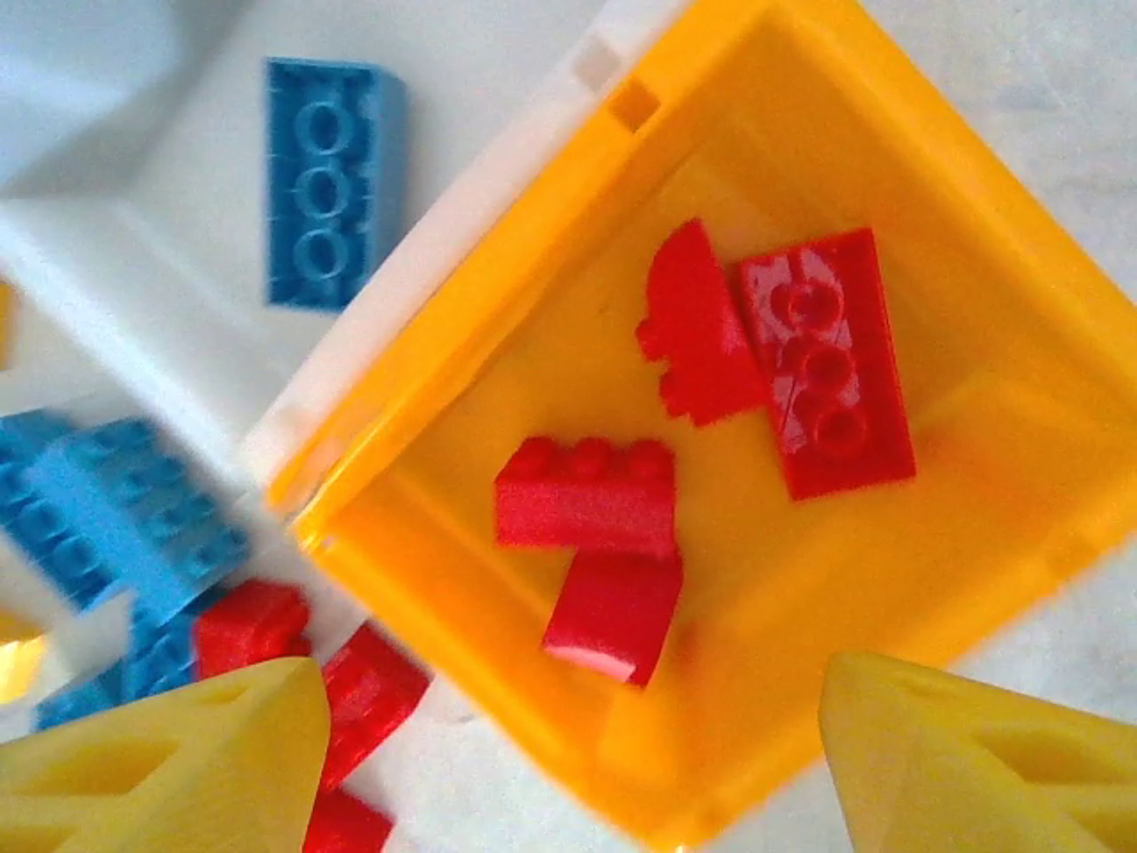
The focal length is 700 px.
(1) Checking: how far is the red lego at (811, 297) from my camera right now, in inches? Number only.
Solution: 6.8
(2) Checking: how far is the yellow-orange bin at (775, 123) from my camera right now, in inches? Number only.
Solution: 6.2
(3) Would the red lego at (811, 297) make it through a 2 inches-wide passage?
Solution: yes
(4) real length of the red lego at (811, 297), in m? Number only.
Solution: 0.062
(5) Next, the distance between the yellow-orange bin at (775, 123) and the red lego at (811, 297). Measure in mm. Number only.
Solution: 42
